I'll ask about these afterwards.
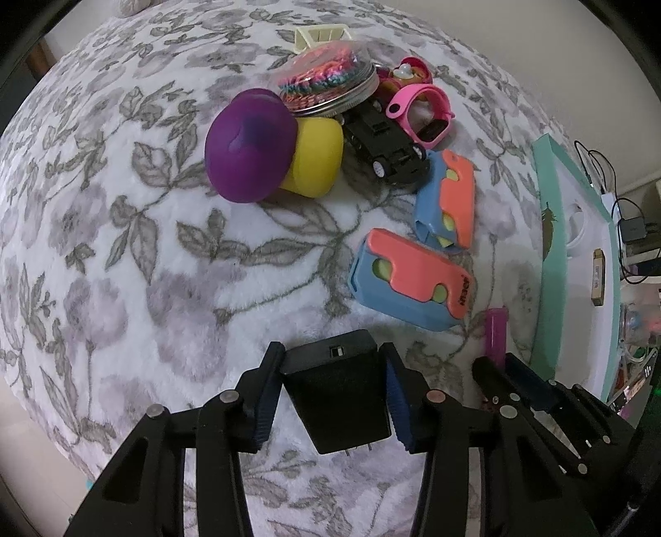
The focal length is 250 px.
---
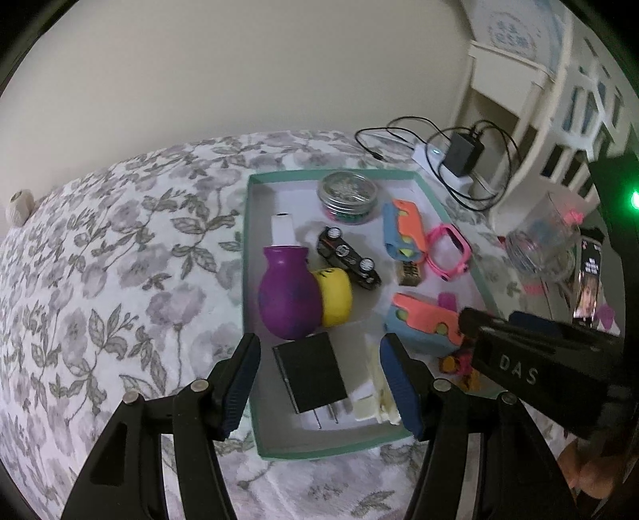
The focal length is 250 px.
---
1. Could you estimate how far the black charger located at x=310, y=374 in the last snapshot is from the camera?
Looks like 157 millimetres.
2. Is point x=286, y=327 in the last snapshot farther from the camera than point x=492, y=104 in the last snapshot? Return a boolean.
False
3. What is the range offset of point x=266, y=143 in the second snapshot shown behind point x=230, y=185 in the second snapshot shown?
Looks like 77 millimetres.
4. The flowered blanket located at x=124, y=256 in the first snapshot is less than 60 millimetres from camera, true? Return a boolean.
False
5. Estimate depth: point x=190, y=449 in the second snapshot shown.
About 42 millimetres from the camera.
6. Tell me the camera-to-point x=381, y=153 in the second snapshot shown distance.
390 millimetres.
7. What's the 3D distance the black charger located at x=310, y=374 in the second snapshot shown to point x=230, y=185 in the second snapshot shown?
Roughly 272 millimetres in a straight line.
